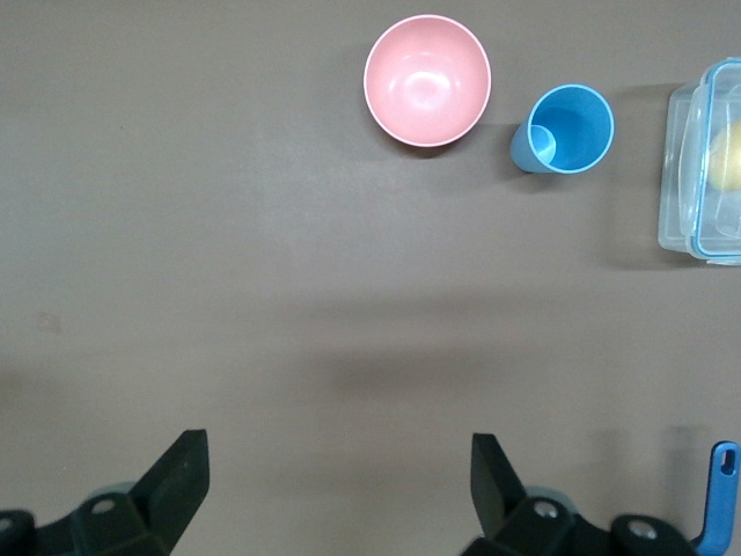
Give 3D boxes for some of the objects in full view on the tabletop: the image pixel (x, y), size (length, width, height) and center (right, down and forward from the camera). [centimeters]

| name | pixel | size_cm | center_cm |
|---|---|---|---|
| blue cup | [570, 129] | [8.6, 8.0, 10.4] | [19.2, -15.0, 47.7] |
| pink bowl | [427, 78] | [13.3, 12.8, 4.8] | [6.1, -21.4, 50.0] |

